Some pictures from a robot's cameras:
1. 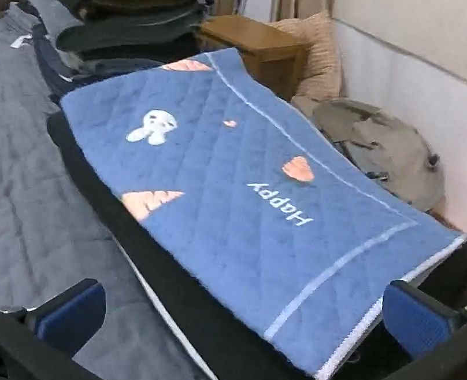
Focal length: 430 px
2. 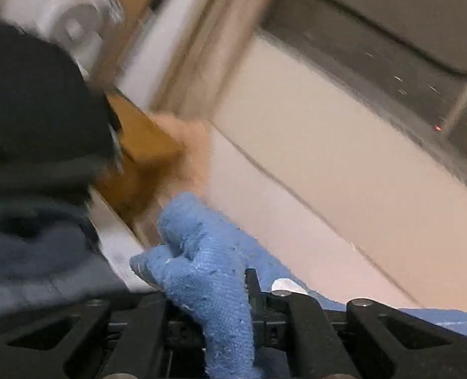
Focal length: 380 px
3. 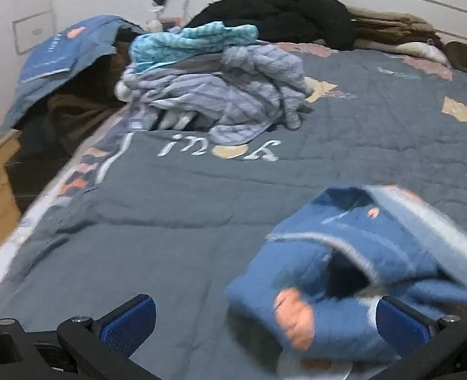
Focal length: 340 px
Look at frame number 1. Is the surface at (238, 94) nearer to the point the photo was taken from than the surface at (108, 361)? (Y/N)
N
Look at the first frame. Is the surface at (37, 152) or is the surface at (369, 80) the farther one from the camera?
surface at (369, 80)
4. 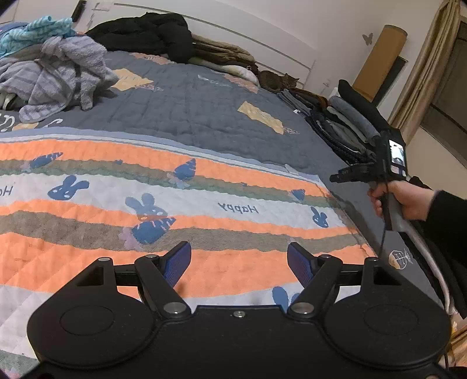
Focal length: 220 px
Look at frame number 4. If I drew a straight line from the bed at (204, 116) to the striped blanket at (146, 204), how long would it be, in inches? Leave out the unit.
14.4
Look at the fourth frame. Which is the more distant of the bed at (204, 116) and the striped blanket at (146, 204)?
bed
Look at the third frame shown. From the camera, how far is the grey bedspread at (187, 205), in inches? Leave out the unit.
17.9
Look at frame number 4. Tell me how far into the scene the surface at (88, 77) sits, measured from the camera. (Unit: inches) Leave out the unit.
12.2
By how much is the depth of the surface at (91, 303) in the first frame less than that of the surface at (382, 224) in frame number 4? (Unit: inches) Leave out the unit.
15.0
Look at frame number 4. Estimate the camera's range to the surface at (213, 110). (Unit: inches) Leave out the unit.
23.9
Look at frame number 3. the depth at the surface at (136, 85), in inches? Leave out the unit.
25.1
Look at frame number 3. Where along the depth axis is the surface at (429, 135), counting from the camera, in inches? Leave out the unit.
26.1
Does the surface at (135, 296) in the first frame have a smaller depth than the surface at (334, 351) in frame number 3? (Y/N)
N
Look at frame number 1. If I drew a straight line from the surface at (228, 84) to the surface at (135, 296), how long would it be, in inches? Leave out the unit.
8.8
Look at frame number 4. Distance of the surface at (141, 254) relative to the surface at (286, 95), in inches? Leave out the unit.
49.2
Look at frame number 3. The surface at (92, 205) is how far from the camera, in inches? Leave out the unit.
17.6
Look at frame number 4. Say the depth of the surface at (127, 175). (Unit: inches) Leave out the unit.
10.1
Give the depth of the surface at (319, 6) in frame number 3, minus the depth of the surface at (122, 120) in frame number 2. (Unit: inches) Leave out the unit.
6.8
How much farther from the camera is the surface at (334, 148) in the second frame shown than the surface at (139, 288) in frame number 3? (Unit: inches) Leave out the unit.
31.7
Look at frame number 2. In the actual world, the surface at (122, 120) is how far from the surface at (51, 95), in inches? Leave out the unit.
25.9
